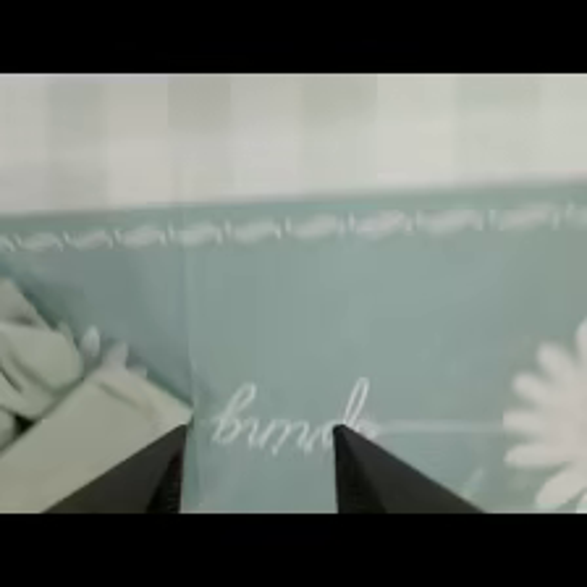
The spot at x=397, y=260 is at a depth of 12.8 in.
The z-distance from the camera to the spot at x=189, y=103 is 13.7 in.
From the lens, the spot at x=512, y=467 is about 12.6 in away.
